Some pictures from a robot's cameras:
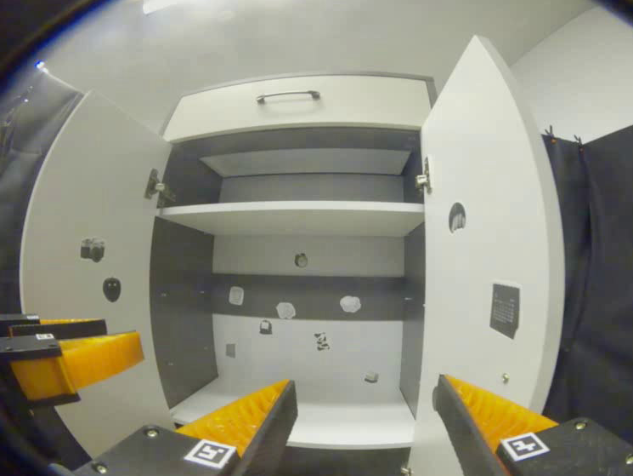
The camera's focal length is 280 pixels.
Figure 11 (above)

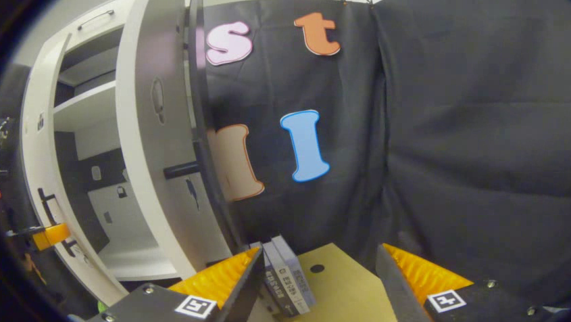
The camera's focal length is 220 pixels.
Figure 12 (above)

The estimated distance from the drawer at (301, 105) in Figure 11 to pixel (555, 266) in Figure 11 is 15.2 in.
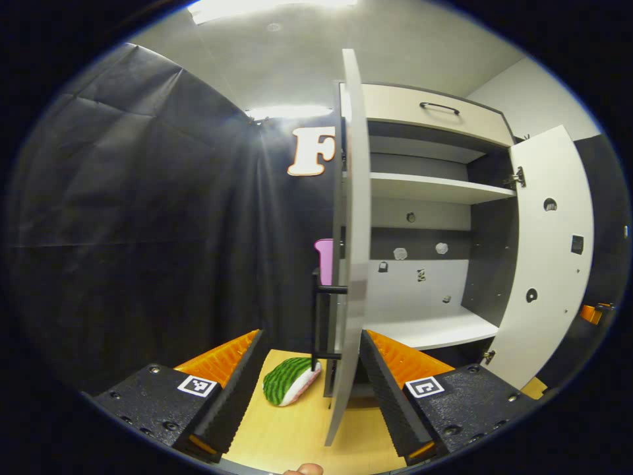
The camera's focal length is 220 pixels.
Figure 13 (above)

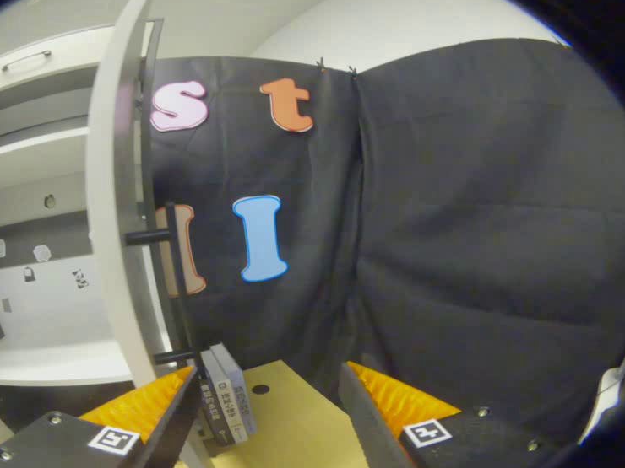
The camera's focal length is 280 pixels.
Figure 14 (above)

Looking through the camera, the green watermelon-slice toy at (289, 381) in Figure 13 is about 20.1 in away.
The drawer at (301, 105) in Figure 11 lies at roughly 14.3 in from the camera.
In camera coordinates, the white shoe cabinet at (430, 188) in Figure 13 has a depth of 18.2 in.
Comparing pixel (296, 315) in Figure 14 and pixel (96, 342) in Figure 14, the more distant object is pixel (296, 315) in Figure 14.
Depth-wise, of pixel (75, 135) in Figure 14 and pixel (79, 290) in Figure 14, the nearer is pixel (75, 135) in Figure 14.
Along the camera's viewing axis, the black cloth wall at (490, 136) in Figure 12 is 14.5 in out.
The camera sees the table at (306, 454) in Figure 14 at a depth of 15.2 in.
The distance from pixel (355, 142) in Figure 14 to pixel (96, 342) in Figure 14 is 37.6 in.
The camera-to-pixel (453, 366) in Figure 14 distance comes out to 22.9 in.
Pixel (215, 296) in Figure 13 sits 27.9 in from the camera.
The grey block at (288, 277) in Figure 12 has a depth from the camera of 17.1 in.
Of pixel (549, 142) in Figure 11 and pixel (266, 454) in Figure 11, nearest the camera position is pixel (266, 454) in Figure 11.
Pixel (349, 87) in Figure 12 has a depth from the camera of 28.7 in.
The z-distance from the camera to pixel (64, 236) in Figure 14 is 14.2 in.
